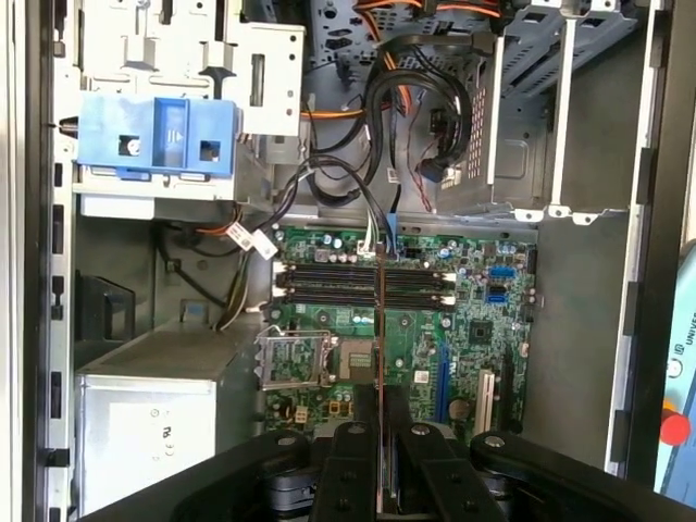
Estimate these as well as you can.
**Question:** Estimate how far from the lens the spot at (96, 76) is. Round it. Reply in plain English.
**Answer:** That's 23 centimetres.

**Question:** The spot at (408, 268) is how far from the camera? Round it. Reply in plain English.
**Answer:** I'd estimate 39 centimetres.

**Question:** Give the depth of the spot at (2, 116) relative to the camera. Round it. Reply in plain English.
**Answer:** Around 22 centimetres.

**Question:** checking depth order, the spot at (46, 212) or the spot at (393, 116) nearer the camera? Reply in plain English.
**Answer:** Pretty sure it's the spot at (46, 212).

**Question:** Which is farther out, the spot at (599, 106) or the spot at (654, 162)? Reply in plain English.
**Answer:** I think the spot at (599, 106).

